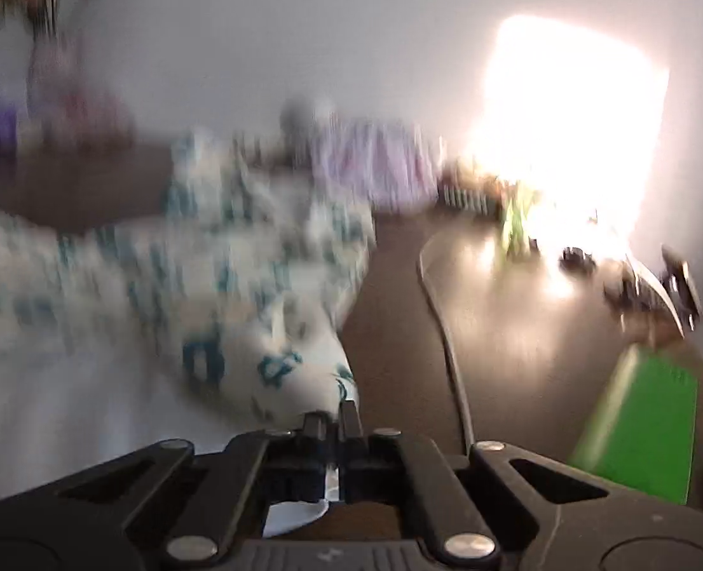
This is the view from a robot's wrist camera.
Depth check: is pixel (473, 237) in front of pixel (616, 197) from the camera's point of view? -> yes
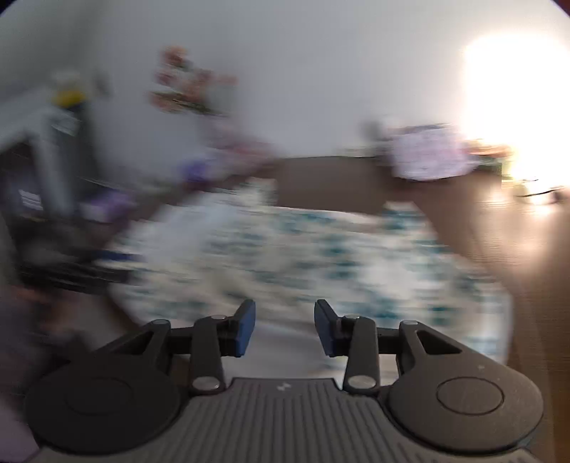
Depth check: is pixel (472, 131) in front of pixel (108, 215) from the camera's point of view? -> yes
